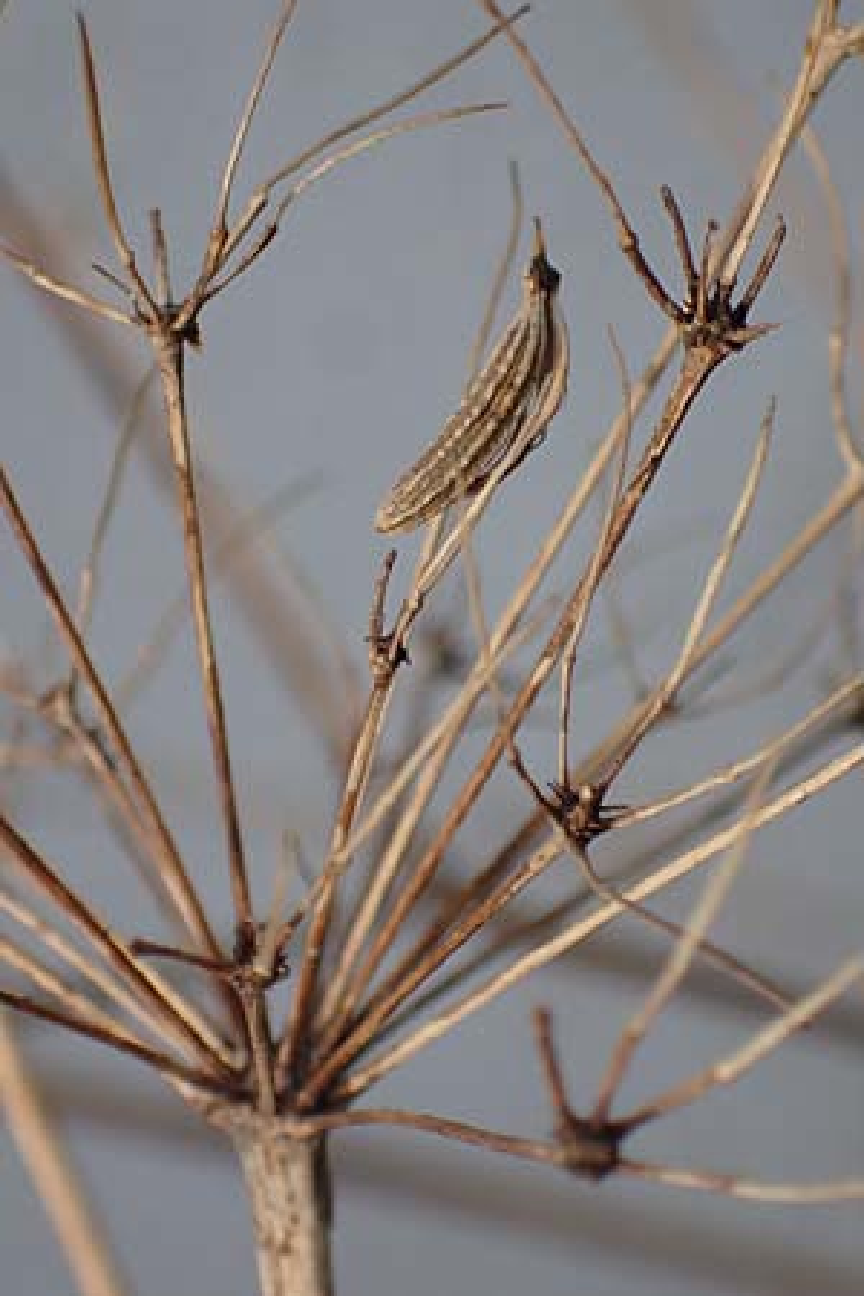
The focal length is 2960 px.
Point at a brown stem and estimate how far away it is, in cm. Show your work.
Location: (203, 612)
Opposite edges: (162, 335), (243, 923)
Span in the image = sqrt((243 - 162)**2 + (923 - 335)**2) = 594 px
True span ~ 1.2 cm
Distance from the camera = focal length * true span / span in the image = 2960 * 1.2 / 594 = 6.0 cm
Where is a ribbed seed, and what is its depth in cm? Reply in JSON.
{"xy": [493, 407], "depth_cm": 6.0}
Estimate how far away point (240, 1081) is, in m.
0.067
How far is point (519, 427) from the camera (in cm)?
6.0
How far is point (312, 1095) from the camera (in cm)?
6.6
